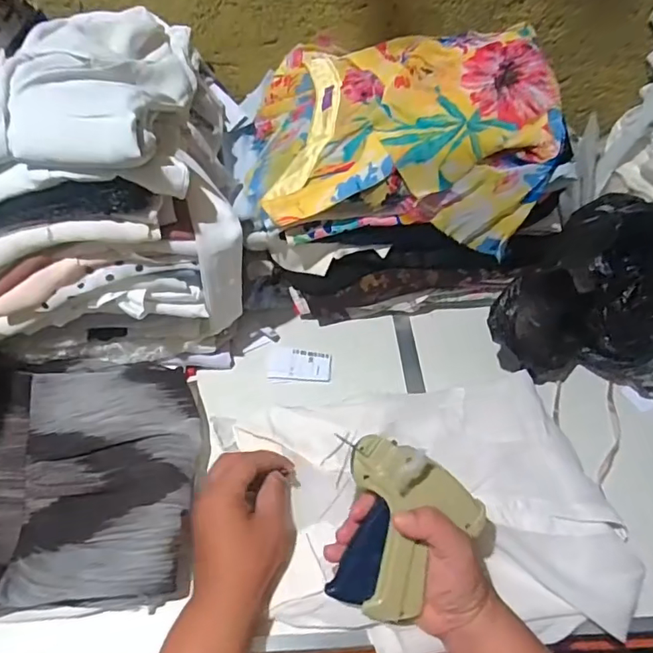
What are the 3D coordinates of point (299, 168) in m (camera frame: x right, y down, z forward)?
(-0.028, -0.166, 0.529)

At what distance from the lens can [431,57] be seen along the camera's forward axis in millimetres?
566

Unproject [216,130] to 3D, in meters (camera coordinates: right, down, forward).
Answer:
(-0.132, -0.236, 0.610)

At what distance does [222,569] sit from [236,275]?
27.6 cm

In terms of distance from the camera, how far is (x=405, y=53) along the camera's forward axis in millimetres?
586

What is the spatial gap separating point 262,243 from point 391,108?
0.671 feet

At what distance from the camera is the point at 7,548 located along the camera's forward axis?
40.4 cm

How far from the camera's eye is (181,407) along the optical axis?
1.661 feet

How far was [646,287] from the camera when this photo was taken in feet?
1.71

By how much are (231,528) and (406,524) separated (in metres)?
0.14

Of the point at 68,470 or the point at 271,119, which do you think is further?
the point at 271,119

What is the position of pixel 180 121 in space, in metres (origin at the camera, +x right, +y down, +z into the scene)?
(-0.148, -0.209, 0.516)

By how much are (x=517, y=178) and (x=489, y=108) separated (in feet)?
0.25

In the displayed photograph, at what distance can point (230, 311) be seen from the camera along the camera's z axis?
54.9cm

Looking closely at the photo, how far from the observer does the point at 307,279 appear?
597mm

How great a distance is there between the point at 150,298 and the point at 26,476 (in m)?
0.19

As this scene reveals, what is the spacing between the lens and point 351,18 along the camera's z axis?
618 millimetres

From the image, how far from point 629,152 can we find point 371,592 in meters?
0.68

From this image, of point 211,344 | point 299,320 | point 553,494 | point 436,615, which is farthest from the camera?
point 299,320

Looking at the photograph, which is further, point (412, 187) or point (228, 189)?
point (228, 189)

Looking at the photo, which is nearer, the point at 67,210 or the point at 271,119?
the point at 67,210

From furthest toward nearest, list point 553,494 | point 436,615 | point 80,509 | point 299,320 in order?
1. point 299,320
2. point 553,494
3. point 80,509
4. point 436,615

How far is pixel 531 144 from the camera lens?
1.678 feet
